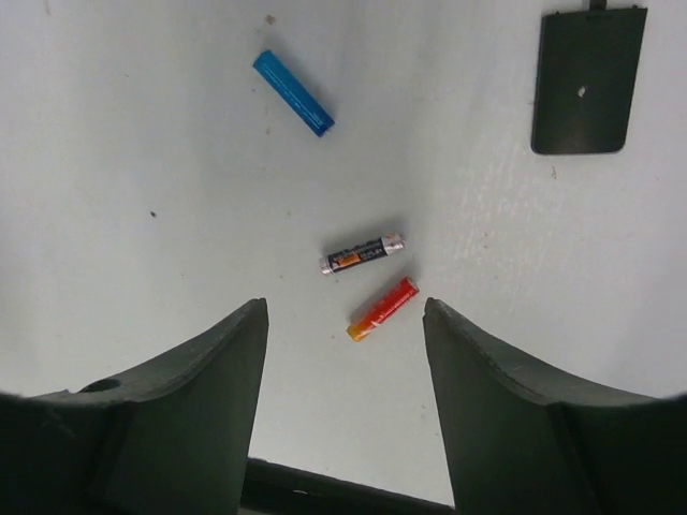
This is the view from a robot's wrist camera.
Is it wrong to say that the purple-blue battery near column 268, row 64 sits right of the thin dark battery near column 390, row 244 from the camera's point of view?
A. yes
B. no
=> A.
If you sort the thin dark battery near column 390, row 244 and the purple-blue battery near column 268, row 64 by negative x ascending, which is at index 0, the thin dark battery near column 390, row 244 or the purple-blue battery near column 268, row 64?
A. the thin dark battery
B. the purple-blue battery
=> A.
